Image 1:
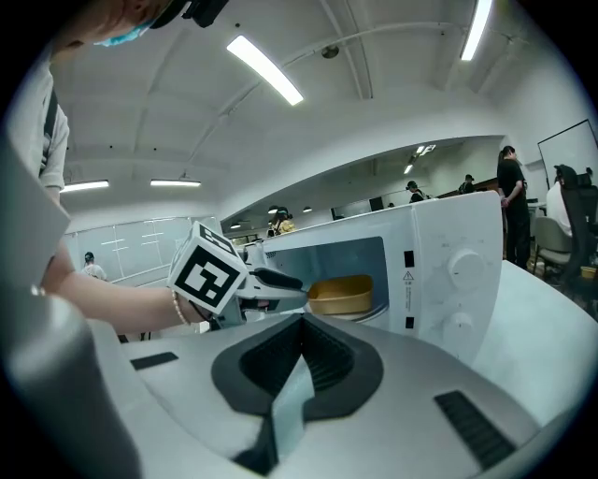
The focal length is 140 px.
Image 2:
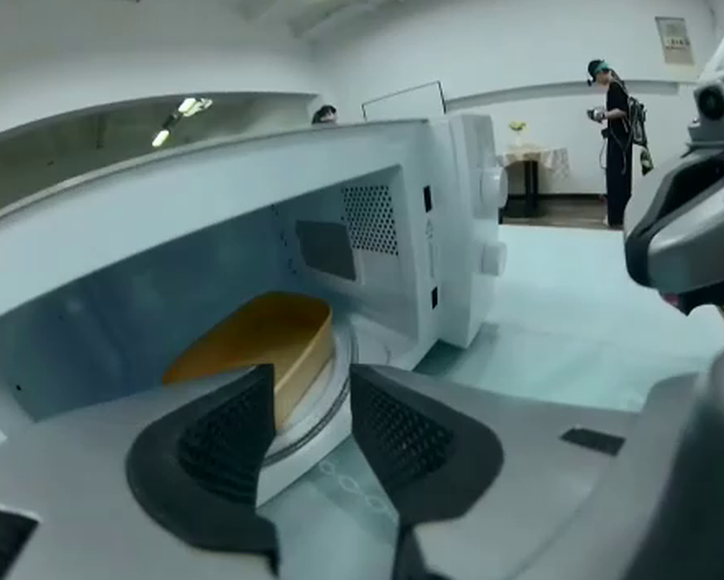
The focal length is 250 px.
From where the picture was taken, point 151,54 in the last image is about 1.21 m away.
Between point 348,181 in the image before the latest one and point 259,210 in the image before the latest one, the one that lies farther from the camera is point 259,210 in the image before the latest one.
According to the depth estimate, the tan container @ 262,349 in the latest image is 0.26 m from the camera.
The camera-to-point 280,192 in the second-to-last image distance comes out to 3.39 m.
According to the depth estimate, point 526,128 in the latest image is 2.34 m from the camera.
